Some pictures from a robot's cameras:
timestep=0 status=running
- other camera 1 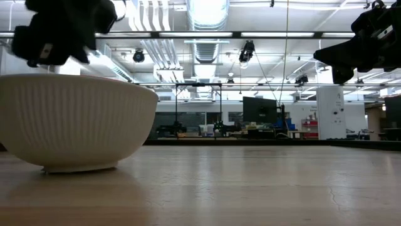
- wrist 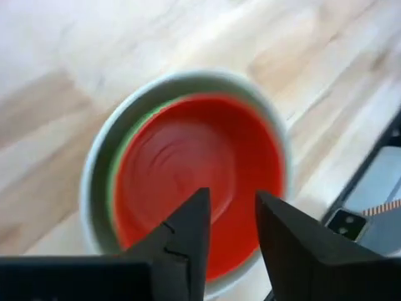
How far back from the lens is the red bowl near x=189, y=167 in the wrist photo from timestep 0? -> ~20.9 cm
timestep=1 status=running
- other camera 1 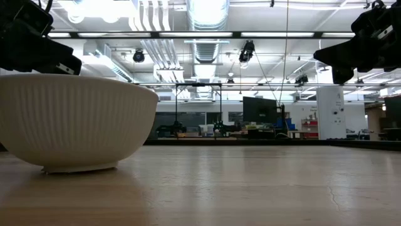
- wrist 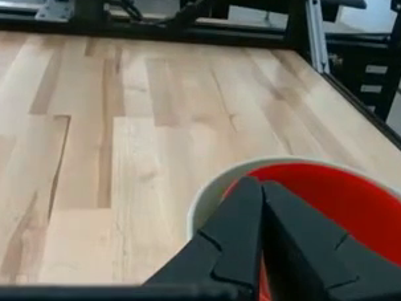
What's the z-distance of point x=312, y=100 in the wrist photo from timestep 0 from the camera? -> ~32.4 cm
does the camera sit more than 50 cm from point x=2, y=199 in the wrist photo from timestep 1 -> no
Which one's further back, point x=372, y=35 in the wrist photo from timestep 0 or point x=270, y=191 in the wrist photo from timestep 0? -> point x=372, y=35 in the wrist photo from timestep 0
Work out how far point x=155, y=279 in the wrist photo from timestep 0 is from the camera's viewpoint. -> ~3.7 cm
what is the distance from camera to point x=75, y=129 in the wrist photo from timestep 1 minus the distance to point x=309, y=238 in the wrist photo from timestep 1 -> ~34.6 cm
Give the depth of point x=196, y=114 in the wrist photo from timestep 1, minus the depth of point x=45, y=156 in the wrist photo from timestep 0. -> 27.9 cm
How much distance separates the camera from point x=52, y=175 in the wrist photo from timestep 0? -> ~18.6 cm
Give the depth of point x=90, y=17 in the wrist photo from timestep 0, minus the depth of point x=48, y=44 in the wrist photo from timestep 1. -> -38.5 cm
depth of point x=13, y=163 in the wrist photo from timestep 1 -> ~37.2 cm
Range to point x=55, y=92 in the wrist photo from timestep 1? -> ~47.7 cm
